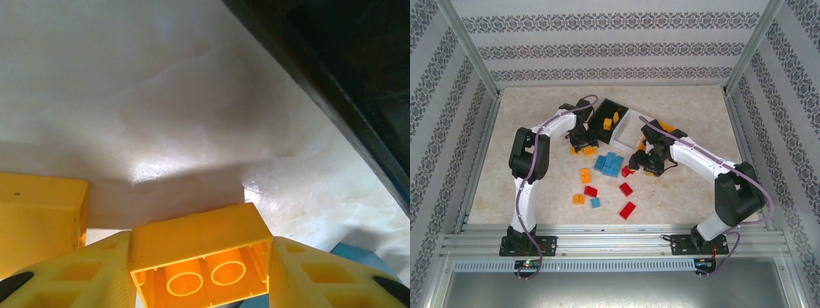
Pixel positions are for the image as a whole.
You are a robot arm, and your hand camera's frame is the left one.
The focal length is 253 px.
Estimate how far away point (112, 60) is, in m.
0.070
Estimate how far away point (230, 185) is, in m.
0.100
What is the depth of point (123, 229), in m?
0.100
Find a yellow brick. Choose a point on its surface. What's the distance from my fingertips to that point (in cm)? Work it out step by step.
Where the fingertips would meet: at (202, 248), depth ≈ 9.4 cm
Yellow brick: at (192, 247), depth ≈ 8.3 cm
Ahead = object depth - fingertip depth = 8.3 - 9.4 = -1.1 cm
Right of the fingertips ≈ -0.4 cm
Down from the fingertips ≈ -0.4 cm
Distance = √(ahead² + right² + down²) = √((-1.1)² + (-0.4)² + (-0.4)²) = 1.2 cm
